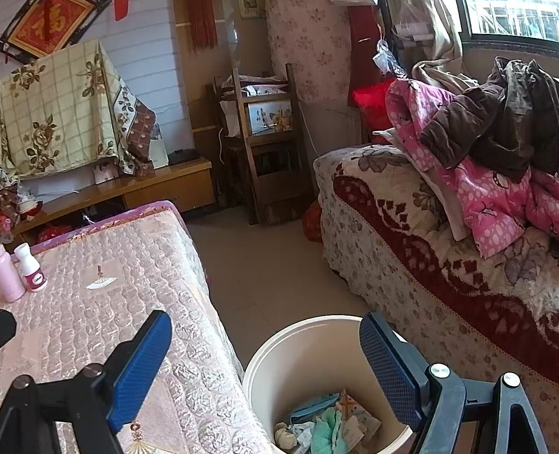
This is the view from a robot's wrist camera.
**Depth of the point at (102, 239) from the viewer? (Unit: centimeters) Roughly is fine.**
64 centimeters.

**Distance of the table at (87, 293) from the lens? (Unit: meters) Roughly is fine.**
0.43 meters.

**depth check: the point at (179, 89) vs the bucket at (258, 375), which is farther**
The point at (179, 89).

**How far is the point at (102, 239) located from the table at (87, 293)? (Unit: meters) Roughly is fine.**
0.26 meters.

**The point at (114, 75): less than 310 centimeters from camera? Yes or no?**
Yes.

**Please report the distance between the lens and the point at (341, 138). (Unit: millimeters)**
1606 millimeters.

